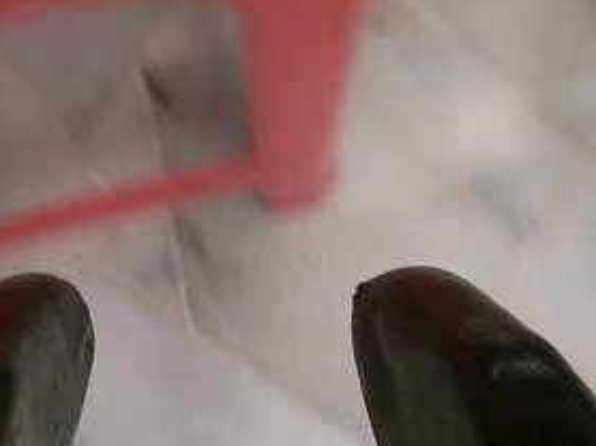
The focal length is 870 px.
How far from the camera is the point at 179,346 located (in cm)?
64.7

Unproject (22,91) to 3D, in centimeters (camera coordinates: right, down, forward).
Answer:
(-21.7, -10.3, 65.7)

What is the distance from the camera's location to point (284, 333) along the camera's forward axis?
0.658 metres

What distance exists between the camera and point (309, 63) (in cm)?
36.0

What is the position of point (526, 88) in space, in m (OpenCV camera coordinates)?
(0.175, -0.104, 0.709)

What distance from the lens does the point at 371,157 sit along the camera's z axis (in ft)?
2.244

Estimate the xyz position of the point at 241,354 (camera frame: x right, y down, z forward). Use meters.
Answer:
(-0.045, 0.100, 0.652)

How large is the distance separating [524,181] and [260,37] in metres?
0.426

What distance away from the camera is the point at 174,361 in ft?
2.118

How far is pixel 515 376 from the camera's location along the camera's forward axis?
0.235 feet

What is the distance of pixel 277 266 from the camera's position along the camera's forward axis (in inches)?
26.13

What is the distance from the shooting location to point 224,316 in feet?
2.147

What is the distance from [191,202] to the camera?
0.662 meters
